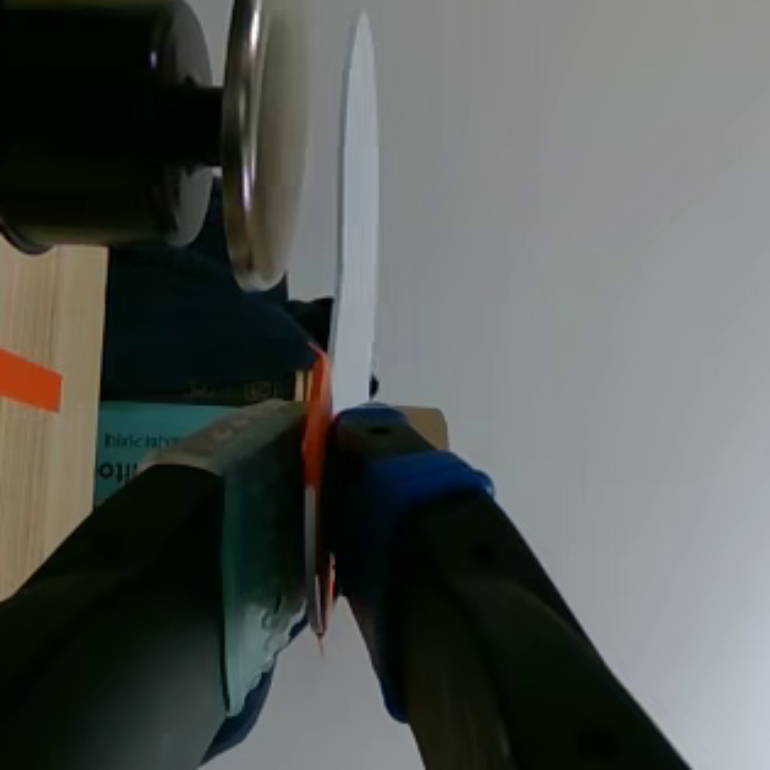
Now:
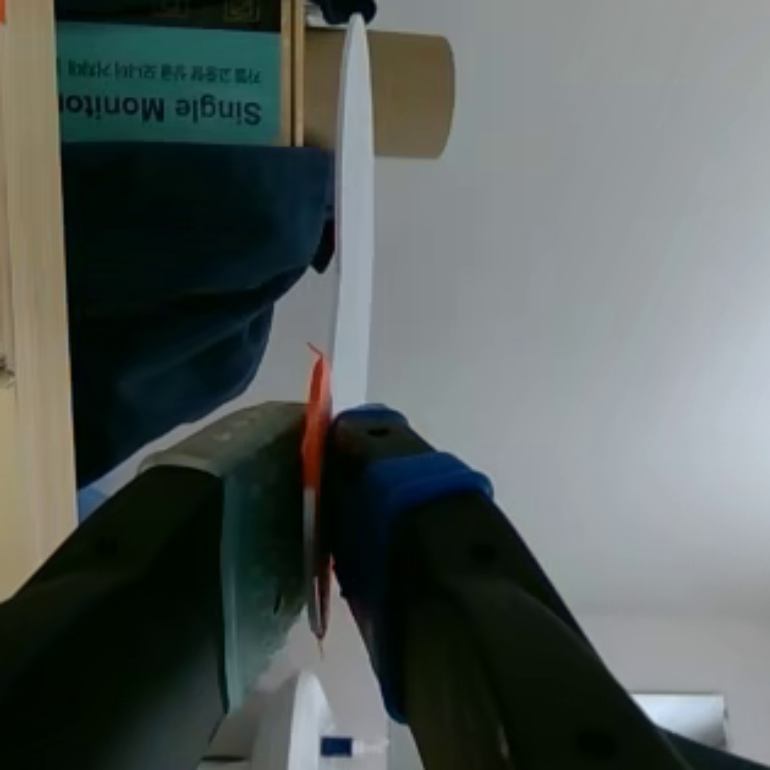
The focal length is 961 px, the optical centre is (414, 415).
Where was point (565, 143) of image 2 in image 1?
[554, 485]
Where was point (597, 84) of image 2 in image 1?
[581, 433]
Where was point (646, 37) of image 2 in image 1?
[622, 393]
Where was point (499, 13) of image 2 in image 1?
[488, 374]
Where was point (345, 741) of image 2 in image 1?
out of view
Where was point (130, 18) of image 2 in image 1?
[163, 397]
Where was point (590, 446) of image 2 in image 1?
out of view
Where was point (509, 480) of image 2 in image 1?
out of view
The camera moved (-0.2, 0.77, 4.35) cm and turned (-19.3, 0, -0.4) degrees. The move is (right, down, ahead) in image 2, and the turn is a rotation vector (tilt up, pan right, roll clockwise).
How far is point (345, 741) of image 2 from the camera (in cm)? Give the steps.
Match in image 1: out of view, so can't triangulate
Depth by eye ≈ 253.0 cm
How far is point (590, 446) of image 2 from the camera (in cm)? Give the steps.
Match in image 1: out of view, so can't triangulate
Depth by eye ≈ 180.7 cm
